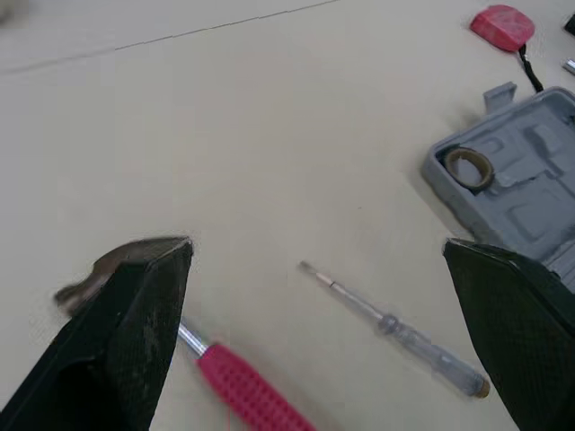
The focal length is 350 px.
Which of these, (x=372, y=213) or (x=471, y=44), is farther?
(x=471, y=44)

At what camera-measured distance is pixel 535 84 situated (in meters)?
0.37

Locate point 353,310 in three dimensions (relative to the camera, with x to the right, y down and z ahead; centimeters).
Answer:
(4.0, 5.8, 22.0)

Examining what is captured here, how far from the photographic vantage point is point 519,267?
0.234 ft

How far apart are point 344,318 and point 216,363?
0.08 meters

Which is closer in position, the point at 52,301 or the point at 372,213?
the point at 52,301

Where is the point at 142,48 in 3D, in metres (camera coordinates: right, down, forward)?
(-0.125, -0.143, 0.295)

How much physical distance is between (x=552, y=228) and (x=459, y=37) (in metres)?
0.24

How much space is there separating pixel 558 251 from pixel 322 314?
0.18 meters

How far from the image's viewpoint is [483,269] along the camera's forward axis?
0.268ft

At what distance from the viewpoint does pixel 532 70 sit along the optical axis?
0.38 meters

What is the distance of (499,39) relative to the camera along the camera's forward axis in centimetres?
38.6

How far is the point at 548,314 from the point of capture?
0.06 m

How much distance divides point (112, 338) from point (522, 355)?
0.248 feet

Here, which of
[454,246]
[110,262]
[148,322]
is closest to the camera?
[148,322]

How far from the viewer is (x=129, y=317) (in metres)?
0.06

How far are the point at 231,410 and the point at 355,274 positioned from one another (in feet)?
0.36

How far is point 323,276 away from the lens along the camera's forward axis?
22.6 centimetres

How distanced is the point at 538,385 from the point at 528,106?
13.74 inches

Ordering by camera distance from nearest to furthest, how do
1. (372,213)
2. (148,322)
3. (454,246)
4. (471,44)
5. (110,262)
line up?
(148,322) < (454,246) < (110,262) < (372,213) < (471,44)

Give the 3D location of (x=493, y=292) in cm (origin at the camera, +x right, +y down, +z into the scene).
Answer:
(4.5, 1.6, 7.7)

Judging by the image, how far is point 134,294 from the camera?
0.06 meters

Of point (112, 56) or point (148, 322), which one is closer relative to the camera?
point (148, 322)
